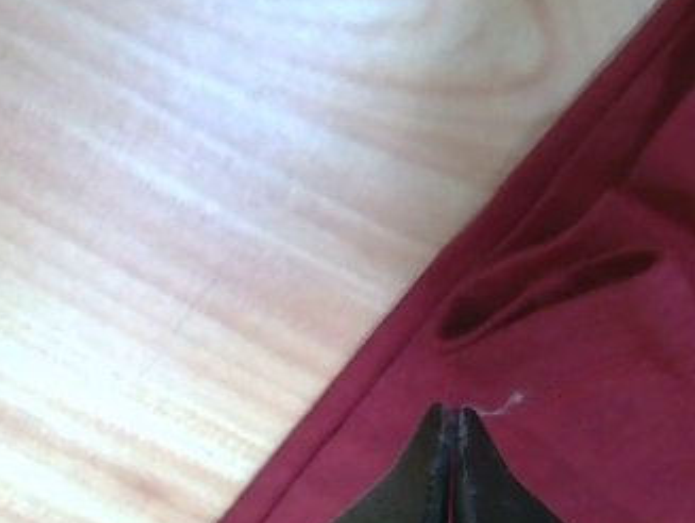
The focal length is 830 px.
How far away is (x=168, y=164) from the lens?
16.2 centimetres

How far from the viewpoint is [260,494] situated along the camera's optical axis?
0.625ft

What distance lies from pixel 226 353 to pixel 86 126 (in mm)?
52

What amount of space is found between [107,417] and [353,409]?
0.05 meters

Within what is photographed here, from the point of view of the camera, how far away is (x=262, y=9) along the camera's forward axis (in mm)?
149

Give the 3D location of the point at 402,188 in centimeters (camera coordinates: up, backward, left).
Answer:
(1.4, -15.8, -1.1)

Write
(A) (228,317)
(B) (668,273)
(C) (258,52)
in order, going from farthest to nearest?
(A) (228,317) > (C) (258,52) > (B) (668,273)

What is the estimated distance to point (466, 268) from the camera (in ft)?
0.53

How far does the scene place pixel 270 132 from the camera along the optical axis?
157mm

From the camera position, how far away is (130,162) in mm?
163

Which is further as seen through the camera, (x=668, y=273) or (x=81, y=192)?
(x=81, y=192)

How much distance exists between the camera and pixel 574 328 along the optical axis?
140mm

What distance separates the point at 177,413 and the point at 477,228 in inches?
3.06

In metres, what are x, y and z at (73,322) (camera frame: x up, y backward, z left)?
(-0.013, -0.179, 0.056)

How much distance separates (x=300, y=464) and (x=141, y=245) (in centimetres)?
5.9

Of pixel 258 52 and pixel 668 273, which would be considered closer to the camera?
pixel 668 273

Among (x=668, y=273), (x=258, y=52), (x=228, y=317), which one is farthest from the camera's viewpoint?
(x=228, y=317)

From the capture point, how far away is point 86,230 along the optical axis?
17.0 centimetres

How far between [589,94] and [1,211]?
0.11m

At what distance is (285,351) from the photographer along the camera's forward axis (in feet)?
0.57

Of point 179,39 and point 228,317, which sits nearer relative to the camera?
point 179,39

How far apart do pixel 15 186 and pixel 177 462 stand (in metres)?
0.07

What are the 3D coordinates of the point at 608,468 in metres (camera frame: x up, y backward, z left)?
(-0.045, -0.171, -0.056)
